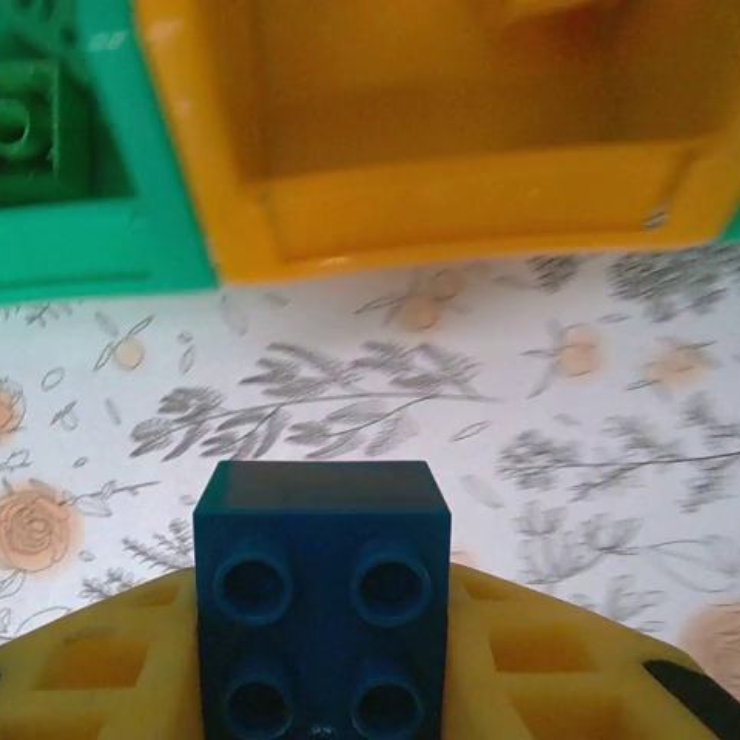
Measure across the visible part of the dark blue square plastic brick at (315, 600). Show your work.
Physical span ≈ 3.0 cm
Edge pixels: (198, 600), (446, 600)
Apparent span = 446 - 198 = 248 px
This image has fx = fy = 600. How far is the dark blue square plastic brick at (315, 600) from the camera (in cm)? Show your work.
Distance from the camera = focal length * physical span / apparent span = 600 * 3.0 / 248 = 7.3 cm
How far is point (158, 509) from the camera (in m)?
0.19
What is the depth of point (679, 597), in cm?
17.7
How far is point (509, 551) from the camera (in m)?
0.18
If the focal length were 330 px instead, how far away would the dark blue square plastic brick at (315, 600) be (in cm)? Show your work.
Distance from the camera = focal length * physical span / apparent span = 330 * 3.0 / 248 = 4.0 cm
